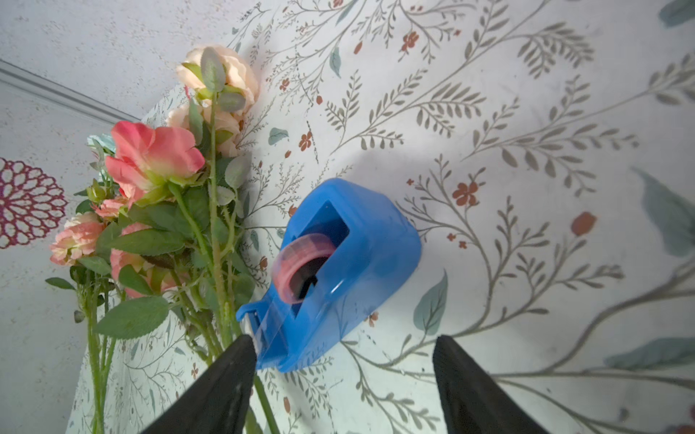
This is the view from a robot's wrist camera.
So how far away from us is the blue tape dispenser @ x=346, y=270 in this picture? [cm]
11.2 cm
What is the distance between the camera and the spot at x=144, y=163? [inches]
8.5 in
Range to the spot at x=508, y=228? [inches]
4.7 in
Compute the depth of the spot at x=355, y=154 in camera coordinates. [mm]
184 mm
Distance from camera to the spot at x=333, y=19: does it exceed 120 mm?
yes
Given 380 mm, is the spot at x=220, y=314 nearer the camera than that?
yes
